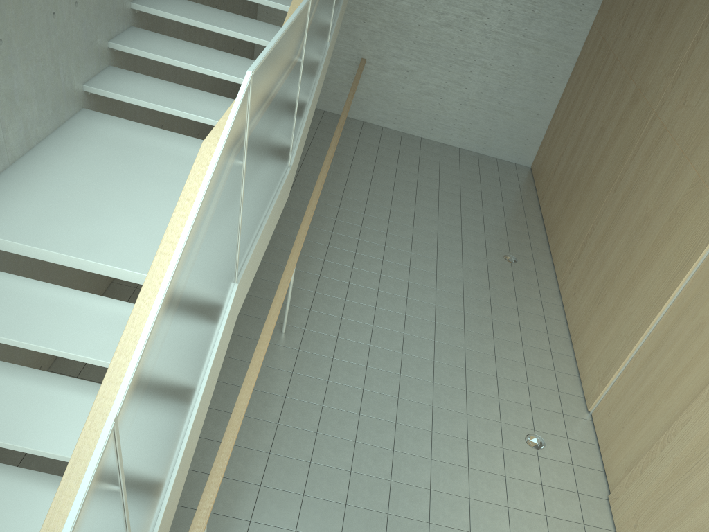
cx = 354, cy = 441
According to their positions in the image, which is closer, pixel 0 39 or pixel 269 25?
pixel 0 39

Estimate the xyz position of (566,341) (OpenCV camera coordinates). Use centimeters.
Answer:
(233, -111, 649)

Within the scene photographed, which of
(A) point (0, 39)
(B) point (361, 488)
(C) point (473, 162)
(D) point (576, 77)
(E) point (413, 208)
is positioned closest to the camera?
(A) point (0, 39)

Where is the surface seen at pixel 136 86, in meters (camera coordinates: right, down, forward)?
(-1.61, -2.61, 4.33)

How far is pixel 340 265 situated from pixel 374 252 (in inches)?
22.5

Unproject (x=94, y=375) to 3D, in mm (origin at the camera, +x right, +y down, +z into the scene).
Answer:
(-2070, -528, 4684)

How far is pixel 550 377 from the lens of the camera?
19.6 ft

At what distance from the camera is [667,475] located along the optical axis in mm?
4269

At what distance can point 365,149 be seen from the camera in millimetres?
8797

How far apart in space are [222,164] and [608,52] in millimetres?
7402

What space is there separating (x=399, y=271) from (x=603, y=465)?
3.11m

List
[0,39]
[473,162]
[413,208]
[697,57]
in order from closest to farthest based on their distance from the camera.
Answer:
[0,39], [697,57], [413,208], [473,162]

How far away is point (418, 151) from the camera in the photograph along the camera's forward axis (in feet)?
30.1

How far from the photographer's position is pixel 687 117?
5137mm

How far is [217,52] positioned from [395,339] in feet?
9.28

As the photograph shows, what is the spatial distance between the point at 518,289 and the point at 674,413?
3113mm

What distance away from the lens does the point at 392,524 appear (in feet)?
14.3

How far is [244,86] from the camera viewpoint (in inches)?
92.3

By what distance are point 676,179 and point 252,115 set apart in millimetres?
4151

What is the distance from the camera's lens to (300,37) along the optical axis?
3.38 m

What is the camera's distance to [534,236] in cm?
806

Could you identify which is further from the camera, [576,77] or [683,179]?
[576,77]
